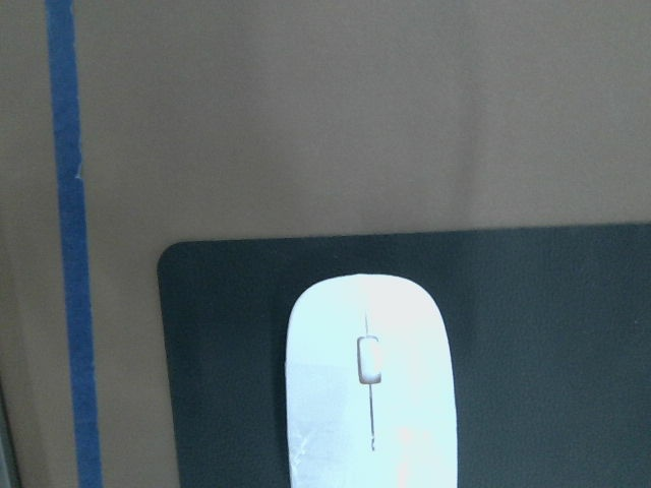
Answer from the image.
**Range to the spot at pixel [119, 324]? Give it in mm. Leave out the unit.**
184

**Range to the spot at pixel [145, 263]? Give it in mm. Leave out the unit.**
180

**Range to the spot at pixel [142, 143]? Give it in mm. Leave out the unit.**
173

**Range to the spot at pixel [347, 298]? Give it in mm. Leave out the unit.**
175

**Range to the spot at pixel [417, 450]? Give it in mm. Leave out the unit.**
180

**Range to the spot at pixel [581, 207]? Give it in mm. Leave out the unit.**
175

